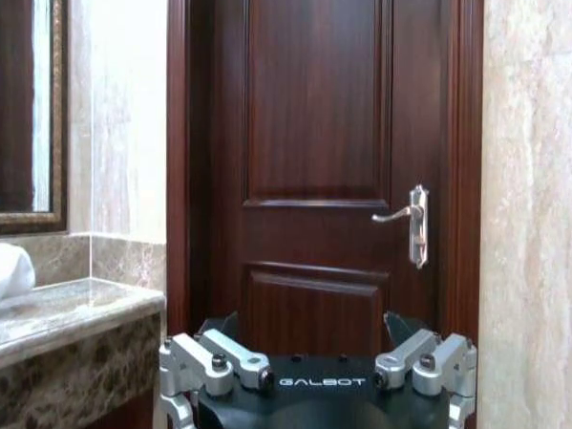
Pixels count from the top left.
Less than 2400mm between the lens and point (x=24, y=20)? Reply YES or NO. YES
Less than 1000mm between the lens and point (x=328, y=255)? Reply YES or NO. YES
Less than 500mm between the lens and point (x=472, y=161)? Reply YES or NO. NO
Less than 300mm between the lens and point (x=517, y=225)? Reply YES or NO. NO
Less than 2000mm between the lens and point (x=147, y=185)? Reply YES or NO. YES
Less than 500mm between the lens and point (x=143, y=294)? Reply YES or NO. NO
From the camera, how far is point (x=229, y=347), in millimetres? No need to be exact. 137mm
